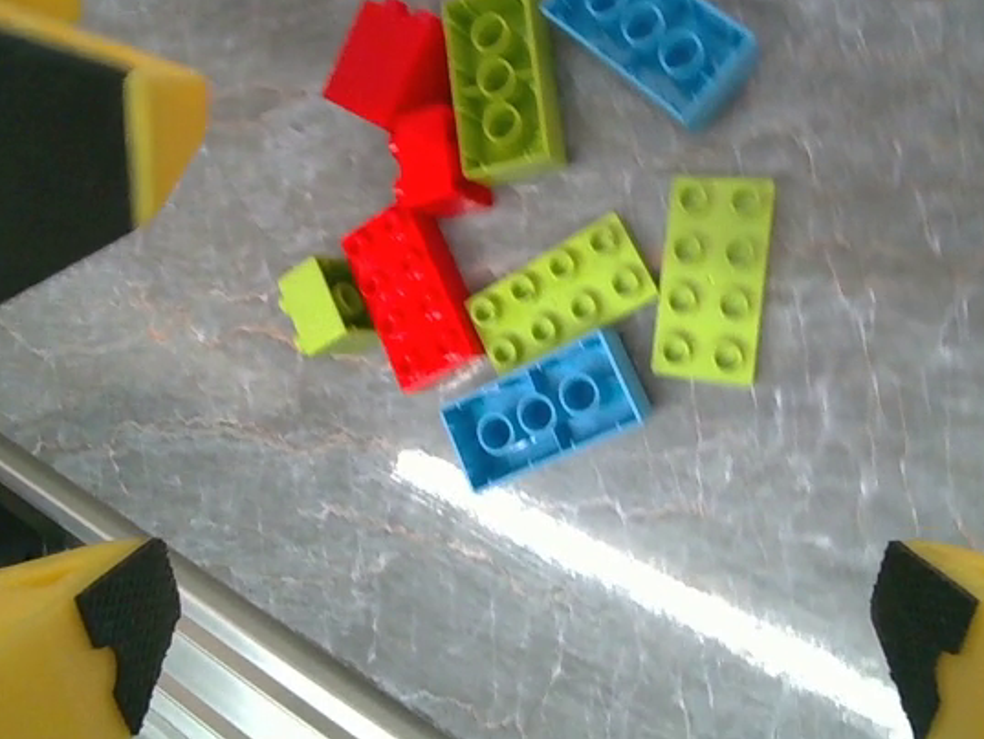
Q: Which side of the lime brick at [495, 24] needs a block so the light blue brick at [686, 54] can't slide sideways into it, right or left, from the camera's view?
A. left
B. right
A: B
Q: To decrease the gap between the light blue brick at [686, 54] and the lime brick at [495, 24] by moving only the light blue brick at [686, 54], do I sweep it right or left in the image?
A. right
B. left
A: B
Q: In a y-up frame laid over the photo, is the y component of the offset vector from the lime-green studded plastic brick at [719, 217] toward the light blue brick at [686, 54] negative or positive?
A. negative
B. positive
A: B
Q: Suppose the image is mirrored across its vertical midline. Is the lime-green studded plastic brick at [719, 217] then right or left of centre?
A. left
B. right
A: A
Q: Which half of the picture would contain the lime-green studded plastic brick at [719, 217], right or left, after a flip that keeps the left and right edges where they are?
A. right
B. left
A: A
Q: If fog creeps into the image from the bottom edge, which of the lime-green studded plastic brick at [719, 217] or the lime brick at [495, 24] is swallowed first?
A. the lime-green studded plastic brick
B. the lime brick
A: A
